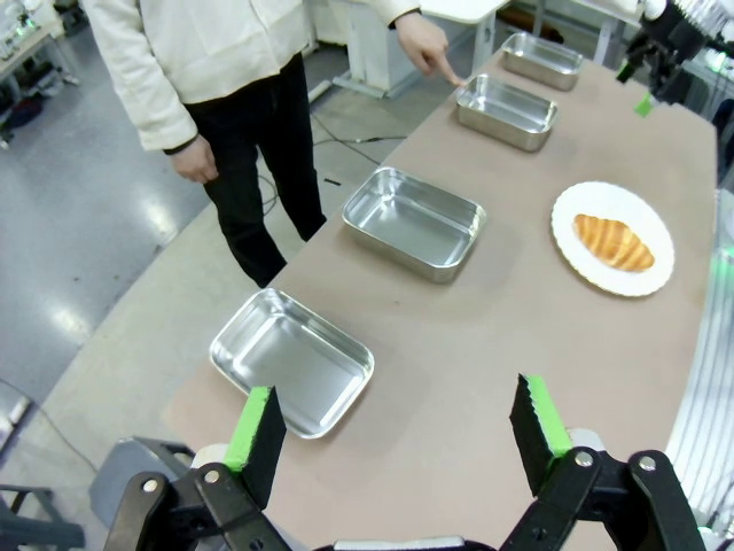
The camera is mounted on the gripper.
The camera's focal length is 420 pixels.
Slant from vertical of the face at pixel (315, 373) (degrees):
90
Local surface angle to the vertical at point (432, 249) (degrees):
87
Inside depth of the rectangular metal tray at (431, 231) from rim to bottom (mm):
48
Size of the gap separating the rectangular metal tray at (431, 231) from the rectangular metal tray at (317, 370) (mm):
122
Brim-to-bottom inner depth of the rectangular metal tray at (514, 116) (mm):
49
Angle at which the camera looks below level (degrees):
59
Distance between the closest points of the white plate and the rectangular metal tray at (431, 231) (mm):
116
